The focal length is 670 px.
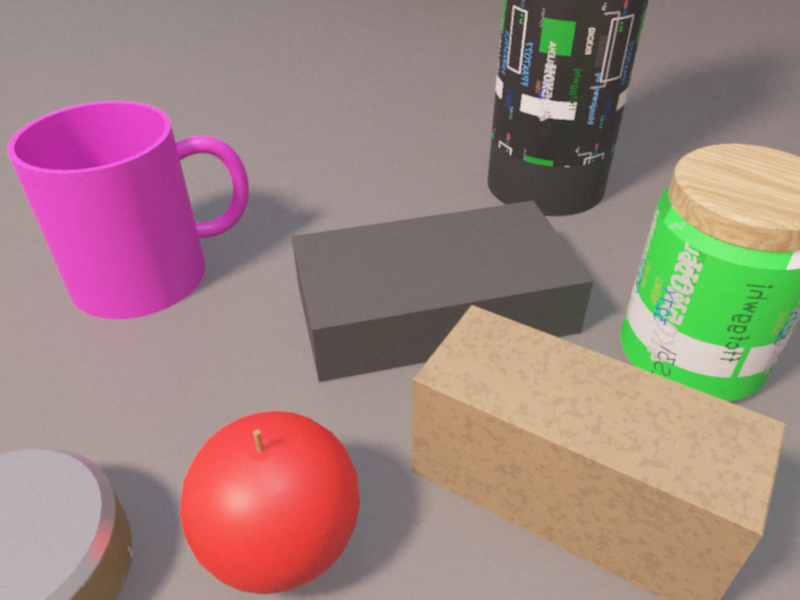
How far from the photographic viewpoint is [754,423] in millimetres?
252

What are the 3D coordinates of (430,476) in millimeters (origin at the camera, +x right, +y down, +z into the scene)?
(14, 81, 305)

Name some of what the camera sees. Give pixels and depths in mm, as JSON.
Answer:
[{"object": "box", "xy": [431, 284], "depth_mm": 354}, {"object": "mug", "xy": [120, 207], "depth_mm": 349}]

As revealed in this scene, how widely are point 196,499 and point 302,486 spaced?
3.9 centimetres

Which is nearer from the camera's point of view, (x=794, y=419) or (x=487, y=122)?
(x=794, y=419)

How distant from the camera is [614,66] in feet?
1.339

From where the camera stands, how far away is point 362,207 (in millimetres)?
483

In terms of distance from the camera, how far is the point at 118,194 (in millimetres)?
345

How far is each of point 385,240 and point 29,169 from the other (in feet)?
0.611

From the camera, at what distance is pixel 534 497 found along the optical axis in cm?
27.2

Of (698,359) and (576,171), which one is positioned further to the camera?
(576,171)

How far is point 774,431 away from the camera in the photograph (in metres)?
0.249

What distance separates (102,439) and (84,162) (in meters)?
0.177

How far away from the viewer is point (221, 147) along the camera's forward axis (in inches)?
15.29

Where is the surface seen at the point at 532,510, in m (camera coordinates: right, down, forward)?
(0.055, 0.088, 0.278)

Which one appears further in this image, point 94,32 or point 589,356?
point 94,32

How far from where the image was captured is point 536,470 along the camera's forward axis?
0.261 meters

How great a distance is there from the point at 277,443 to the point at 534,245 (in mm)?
199
